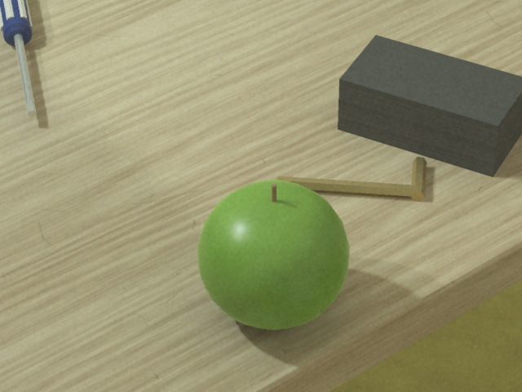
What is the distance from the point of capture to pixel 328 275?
924 mm

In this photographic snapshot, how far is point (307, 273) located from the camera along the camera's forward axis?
916 millimetres

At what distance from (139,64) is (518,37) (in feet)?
0.80

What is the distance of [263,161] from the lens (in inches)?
42.14

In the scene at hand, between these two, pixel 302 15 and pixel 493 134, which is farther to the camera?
pixel 302 15

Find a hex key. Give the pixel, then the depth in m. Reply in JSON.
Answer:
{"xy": [370, 187], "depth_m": 1.041}

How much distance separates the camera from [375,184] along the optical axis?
104.3 cm

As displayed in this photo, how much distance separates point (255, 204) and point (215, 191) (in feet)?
0.41

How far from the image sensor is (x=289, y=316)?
0.93 meters

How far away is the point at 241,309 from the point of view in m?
0.93

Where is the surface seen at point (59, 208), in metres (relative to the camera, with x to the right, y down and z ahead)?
(-0.114, 0.007, 1.037)

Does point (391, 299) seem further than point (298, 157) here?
No

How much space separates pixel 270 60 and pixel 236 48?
0.03m

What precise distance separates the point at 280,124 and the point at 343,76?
5.3cm

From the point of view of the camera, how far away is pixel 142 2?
1.20 metres

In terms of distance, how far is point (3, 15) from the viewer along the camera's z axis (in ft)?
3.81

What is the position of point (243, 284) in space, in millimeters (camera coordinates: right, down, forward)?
(-9, 44, 917)

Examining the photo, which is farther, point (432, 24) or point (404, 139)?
point (432, 24)
